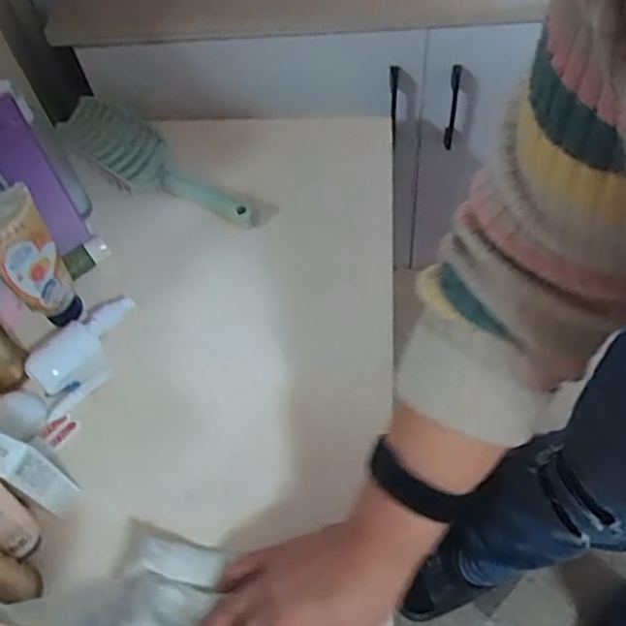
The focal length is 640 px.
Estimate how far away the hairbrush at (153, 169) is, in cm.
66.1
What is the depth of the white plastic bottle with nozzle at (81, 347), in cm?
57.6
